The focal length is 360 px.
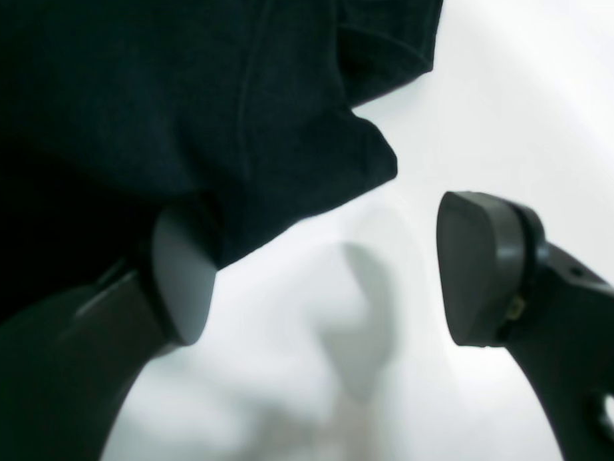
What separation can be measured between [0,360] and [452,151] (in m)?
0.165

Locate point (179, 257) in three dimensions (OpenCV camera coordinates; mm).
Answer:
(-30, 6, 88)

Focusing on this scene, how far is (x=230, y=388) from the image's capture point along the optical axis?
12.1 centimetres

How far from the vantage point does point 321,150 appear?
12.6 centimetres

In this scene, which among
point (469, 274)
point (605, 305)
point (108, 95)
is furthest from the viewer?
point (108, 95)

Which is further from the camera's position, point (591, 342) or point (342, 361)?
point (342, 361)

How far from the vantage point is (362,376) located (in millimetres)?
128

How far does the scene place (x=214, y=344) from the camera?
0.409ft

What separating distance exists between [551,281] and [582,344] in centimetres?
1.2

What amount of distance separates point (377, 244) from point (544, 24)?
0.178m

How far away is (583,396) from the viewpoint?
6.0 centimetres

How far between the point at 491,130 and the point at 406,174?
0.055 m

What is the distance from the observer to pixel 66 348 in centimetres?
6.4

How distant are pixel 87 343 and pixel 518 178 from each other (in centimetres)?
17.7

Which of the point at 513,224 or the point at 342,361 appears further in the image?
the point at 342,361

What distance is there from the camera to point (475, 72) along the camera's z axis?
0.591ft

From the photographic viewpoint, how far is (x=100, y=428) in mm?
71

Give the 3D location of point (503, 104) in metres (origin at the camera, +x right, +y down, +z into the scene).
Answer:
(0.100, -0.064, 0.177)

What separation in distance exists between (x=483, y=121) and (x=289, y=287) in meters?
0.125

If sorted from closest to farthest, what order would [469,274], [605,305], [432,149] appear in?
[605,305] → [469,274] → [432,149]

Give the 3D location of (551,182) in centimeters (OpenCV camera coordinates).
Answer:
(12.1, -2.4, 16.8)

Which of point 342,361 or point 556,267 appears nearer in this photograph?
point 556,267

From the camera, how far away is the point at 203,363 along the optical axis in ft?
0.402
